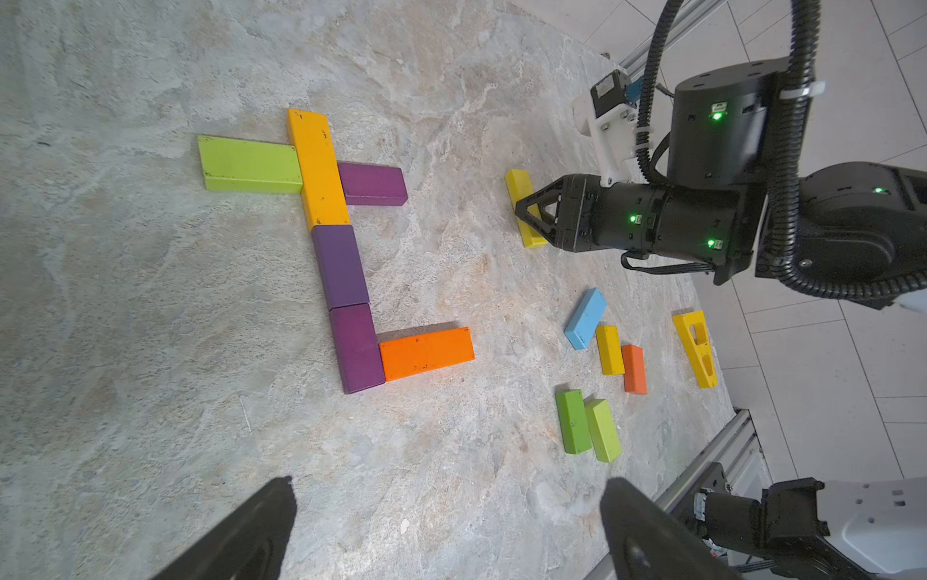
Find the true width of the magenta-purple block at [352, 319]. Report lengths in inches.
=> Around 1.1 inches
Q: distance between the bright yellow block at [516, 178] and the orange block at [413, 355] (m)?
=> Around 0.239 metres
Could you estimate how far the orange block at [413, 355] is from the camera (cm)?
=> Around 25.5 centimetres
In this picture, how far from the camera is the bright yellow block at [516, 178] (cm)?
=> Around 37.8 centimetres
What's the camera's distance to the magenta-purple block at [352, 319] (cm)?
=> Around 23.6 centimetres
